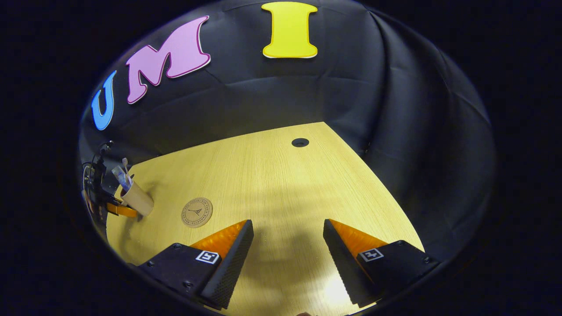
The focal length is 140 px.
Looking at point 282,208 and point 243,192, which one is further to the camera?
point 243,192

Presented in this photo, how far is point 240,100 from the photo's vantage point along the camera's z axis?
1.340 feet

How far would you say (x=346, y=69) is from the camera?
346 millimetres

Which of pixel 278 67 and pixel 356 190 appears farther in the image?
pixel 278 67

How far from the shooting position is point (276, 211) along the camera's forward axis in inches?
10.16

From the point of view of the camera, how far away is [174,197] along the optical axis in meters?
0.307

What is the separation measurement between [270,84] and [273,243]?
473 mm

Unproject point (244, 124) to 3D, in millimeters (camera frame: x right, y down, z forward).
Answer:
(-137, -154, 491)

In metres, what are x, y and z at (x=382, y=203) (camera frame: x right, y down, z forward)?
(0.209, 0.100, 0.227)

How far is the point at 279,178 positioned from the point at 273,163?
0.065 metres

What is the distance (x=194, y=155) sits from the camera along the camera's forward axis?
0.469 meters

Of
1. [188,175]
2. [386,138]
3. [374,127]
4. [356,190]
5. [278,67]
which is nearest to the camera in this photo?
[356,190]

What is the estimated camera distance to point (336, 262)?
0.274 ft

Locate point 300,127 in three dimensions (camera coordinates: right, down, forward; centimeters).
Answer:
(6.9, -14.6, 52.0)

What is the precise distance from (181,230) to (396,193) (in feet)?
2.531

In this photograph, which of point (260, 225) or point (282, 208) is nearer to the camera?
point (260, 225)

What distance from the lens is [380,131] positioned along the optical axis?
433 mm

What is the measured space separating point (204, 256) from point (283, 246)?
0.170 metres

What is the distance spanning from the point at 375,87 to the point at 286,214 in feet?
1.860

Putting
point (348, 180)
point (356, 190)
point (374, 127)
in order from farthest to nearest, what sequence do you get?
point (374, 127) → point (348, 180) → point (356, 190)

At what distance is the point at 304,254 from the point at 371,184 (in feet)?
0.726

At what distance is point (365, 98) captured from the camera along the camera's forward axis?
414 mm

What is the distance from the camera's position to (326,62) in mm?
332
